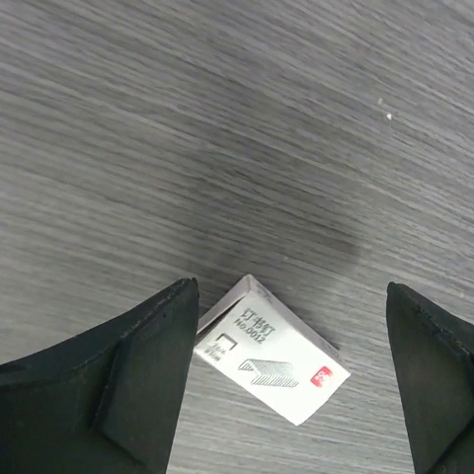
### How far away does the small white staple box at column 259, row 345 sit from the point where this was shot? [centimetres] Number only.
15.1

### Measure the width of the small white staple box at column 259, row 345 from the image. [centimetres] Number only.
3.2

